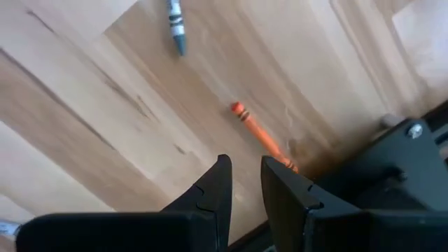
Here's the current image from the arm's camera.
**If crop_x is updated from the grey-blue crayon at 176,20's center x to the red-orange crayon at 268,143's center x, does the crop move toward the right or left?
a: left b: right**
b

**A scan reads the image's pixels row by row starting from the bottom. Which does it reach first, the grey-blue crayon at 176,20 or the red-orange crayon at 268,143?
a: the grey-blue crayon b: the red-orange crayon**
b

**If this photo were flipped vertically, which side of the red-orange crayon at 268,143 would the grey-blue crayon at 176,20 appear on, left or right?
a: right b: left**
b

